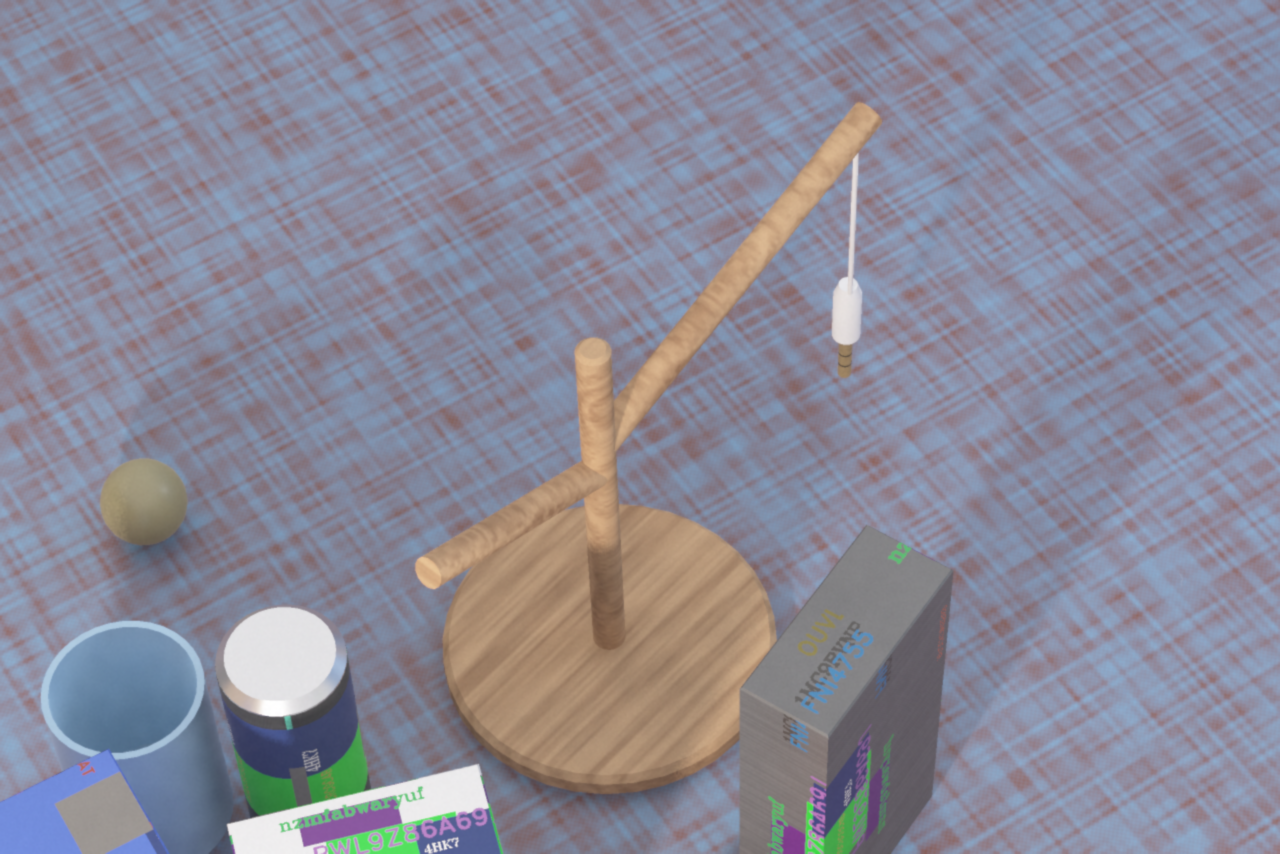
Work out how far the ball seen at (143, 501) is from the camera's viewpoint. No need to be exact. Don't use digits. Answer: one hundred forty-six centimetres
which is nearer, the box seen at (847, 708) or the plug seen at (846, 323) Answer: the box
I'd like the distance from the camera to the can seen at (291, 709). No need to be exact. Don't use digits. Answer: one hundred twenty-eight centimetres
Say the depth of point (83, 815). No need to be exact. Don't use digits. Answer: one hundred twenty-three centimetres
i need the depth for point (478, 541)
No need to be exact. Don't use digits. Answer: one hundred twenty-eight centimetres
